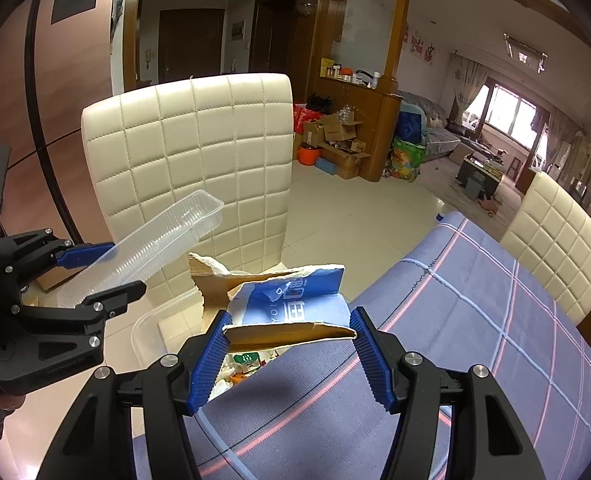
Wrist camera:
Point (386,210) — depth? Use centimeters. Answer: 187.8 cm
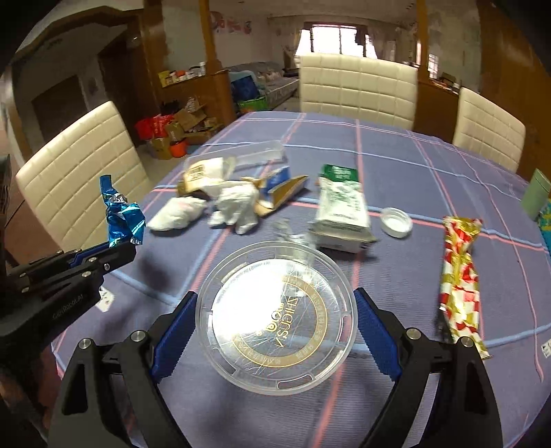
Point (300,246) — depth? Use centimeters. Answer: 13.4 cm
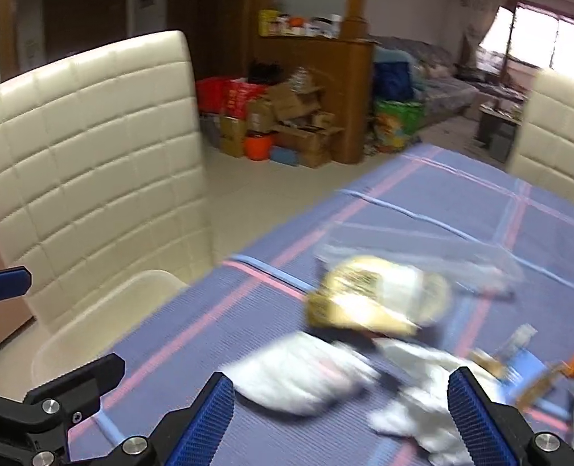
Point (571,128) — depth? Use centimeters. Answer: 45.6 cm
